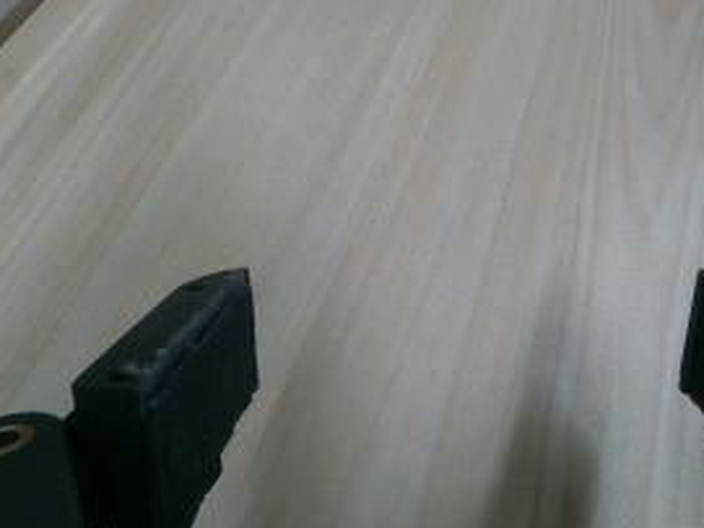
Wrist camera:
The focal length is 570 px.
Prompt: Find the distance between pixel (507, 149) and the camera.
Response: 150 millimetres

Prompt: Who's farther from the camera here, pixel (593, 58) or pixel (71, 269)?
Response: Pixel (593, 58)

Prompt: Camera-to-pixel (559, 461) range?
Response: 115 millimetres

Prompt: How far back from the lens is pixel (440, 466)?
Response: 115 millimetres

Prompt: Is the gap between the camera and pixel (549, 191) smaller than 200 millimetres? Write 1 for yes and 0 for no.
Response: 1

